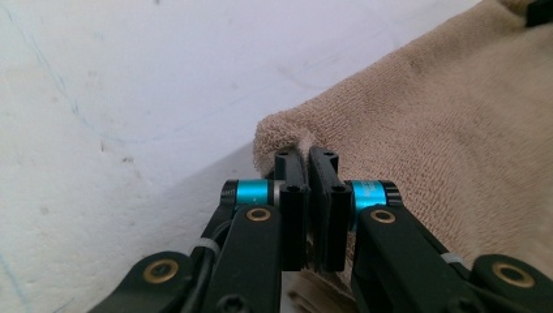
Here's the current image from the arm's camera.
- Estimate the distance between the camera and the surface at (x=256, y=228). Round it. Say it as you would aloud.
- three inches
- Is it the surface at (x=373, y=145) or the surface at (x=123, y=234) that's closer to the camera?
- the surface at (x=123, y=234)
- For this image, determine the depth of the surface at (x=214, y=69). Round it. Say it as you would aloud.
- eight inches
- How far apart, point to point, are the surface at (x=77, y=17) and the surface at (x=89, y=197)? Round it. Say it as you would aloud.
- five inches
